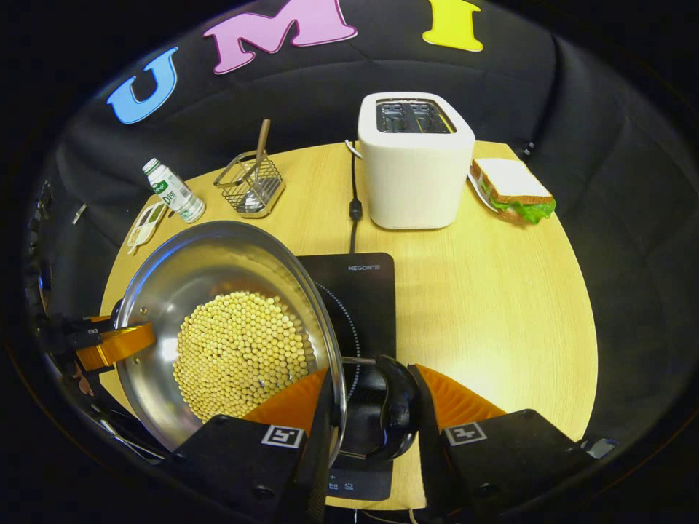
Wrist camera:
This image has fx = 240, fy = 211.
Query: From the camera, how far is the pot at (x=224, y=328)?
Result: 7.8 in
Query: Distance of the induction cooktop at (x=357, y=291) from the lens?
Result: 9.5 in
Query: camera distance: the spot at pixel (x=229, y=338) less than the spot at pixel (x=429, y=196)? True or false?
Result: true
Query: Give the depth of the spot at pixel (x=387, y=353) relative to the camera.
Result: 7.9 in
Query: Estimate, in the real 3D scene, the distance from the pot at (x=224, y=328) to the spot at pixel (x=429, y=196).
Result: 10.6 in
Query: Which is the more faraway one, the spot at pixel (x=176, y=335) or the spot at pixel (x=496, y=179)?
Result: the spot at pixel (x=496, y=179)
